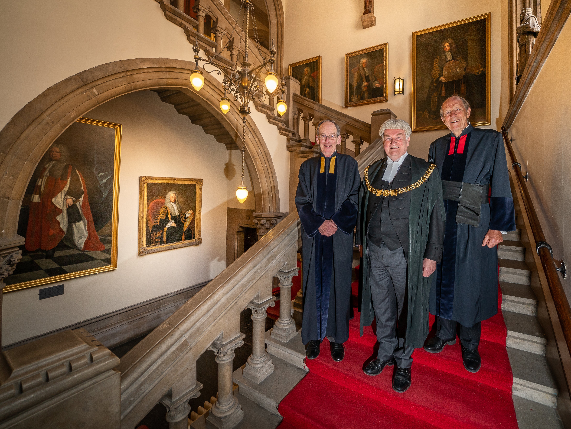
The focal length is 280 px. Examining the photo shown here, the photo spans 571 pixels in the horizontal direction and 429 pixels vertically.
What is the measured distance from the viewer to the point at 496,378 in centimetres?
167

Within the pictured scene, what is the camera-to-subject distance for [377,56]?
6847mm

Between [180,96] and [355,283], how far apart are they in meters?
4.80

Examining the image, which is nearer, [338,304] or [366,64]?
[338,304]

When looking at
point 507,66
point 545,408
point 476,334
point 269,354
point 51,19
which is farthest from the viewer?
point 507,66

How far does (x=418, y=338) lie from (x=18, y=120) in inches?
160

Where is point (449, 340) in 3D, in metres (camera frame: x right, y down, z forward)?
(1.16, 0.89, 1.97)

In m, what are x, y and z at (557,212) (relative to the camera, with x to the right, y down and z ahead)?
(1.80, -0.01, 1.81)

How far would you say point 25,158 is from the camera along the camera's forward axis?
3001 millimetres

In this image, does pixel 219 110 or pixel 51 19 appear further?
pixel 219 110

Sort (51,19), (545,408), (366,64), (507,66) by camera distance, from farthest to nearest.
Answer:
(366,64)
(507,66)
(51,19)
(545,408)

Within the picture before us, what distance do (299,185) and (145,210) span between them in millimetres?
4919

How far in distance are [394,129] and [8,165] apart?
3.63 meters

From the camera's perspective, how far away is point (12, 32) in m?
2.88

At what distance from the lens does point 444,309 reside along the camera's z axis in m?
1.89

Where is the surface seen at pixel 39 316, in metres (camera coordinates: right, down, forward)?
(-4.12, 1.71, 4.90)

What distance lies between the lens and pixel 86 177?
527cm

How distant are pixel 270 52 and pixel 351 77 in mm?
4239

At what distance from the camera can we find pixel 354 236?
2.20 meters

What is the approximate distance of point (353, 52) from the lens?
720 cm

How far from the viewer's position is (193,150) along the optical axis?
6.90m

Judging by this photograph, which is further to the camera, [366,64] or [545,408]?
[366,64]

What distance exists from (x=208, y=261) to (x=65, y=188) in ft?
11.4
